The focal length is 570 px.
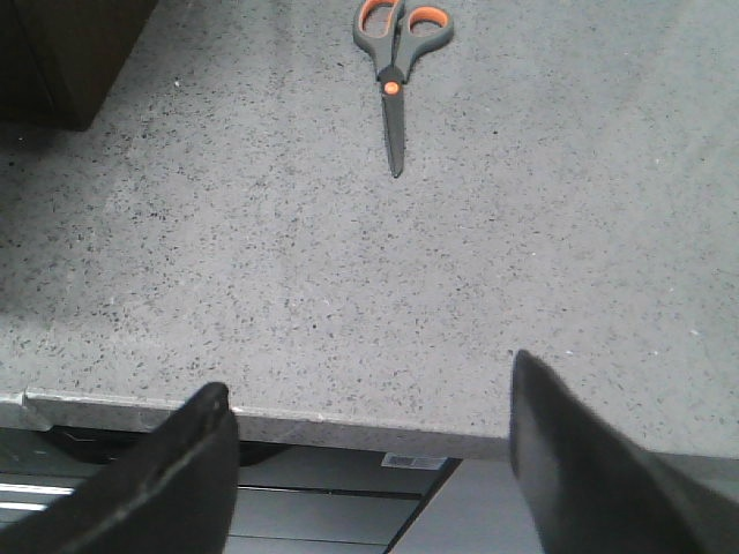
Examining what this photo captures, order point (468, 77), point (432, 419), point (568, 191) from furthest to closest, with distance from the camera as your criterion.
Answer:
point (468, 77), point (568, 191), point (432, 419)

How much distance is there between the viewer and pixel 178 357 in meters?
0.28

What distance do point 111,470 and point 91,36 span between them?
337 mm

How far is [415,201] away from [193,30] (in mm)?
222

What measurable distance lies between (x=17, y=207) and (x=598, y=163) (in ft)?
1.18

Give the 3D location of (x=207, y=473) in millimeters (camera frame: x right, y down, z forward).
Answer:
(-27, 35, 96)

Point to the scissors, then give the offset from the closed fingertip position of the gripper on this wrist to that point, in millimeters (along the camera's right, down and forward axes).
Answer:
(393, 72), offset (17, -170, 295)

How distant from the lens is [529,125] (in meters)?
0.41

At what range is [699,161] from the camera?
403mm

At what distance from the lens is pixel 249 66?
0.41 metres

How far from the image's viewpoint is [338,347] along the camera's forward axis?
0.29 metres

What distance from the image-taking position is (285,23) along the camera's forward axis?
44.6 cm

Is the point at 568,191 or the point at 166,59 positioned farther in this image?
the point at 166,59

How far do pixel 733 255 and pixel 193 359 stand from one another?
324 mm

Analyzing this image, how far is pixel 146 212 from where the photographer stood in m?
0.33

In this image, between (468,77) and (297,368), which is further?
(468,77)

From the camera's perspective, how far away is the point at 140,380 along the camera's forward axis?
270 mm

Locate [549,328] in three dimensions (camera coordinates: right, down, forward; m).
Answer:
(0.099, 0.035, 0.310)
